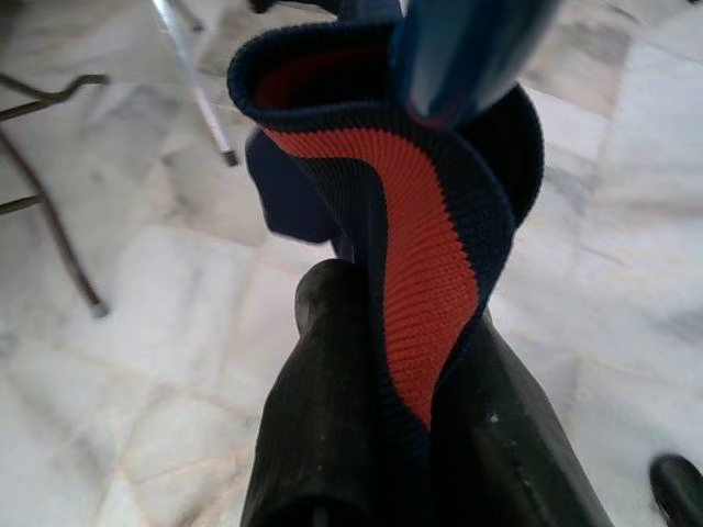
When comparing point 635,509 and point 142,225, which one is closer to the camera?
point 635,509

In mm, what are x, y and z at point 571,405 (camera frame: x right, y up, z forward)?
(330, -220, 678)

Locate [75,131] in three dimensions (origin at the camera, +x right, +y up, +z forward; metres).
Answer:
(-0.637, 0.297, 0.998)

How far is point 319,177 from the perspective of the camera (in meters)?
0.068

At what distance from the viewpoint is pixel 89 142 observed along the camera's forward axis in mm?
978

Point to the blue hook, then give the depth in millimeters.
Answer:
[462, 55], 55 millimeters

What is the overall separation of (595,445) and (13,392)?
0.990 metres

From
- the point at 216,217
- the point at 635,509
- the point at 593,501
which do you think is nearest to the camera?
the point at 593,501

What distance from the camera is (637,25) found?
0.964 meters

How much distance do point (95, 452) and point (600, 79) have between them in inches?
47.03

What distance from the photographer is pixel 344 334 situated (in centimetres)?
6.4

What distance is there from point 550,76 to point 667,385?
2.104 ft

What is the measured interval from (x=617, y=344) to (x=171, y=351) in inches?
29.69

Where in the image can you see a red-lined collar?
[423,264]

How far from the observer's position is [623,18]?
3.210 ft

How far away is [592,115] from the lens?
0.890 m

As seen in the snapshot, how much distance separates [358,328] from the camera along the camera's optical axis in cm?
6.5

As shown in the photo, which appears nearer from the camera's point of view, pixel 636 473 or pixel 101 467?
pixel 636 473

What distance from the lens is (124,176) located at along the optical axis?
931 mm
